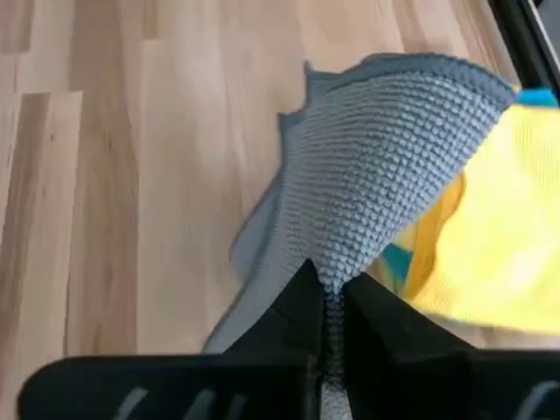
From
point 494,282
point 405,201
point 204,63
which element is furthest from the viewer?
point 204,63

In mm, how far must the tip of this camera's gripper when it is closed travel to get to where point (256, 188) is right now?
173

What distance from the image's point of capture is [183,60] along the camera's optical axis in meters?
0.312

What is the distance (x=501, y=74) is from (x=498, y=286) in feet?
0.694

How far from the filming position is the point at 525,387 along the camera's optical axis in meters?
0.034

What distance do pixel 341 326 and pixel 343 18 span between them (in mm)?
321

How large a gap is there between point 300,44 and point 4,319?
0.293 metres

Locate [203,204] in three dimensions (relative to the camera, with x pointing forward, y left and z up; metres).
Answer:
(0.270, 0.053, 0.004)

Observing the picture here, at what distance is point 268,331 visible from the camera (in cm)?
6.5

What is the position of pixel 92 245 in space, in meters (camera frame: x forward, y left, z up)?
(0.257, 0.125, -0.024)

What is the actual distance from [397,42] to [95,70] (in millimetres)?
253

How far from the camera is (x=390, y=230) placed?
96 mm

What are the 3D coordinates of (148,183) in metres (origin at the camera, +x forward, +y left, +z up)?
(0.273, 0.093, 0.019)

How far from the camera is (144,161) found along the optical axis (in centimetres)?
27.9

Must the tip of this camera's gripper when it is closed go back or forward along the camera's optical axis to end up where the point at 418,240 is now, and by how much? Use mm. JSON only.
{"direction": "forward", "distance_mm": 104}

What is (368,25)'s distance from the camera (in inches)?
13.14

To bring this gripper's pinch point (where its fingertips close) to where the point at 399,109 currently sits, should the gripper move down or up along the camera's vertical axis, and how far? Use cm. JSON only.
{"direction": "up", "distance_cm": 4.5}

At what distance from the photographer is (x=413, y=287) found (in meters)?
0.206

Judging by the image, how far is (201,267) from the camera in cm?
25.5

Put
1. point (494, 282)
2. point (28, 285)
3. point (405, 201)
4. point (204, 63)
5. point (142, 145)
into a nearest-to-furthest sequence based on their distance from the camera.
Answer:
1. point (405, 201)
2. point (494, 282)
3. point (28, 285)
4. point (142, 145)
5. point (204, 63)

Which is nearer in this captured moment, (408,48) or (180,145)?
(180,145)

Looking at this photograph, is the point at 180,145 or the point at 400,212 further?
the point at 180,145

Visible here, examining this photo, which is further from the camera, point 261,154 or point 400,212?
point 261,154

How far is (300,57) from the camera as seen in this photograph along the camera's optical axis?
318 millimetres

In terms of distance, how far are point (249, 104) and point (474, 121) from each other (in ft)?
0.744

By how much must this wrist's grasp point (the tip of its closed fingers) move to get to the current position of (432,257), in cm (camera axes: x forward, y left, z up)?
(9.4, -6.8, -0.7)

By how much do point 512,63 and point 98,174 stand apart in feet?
1.166
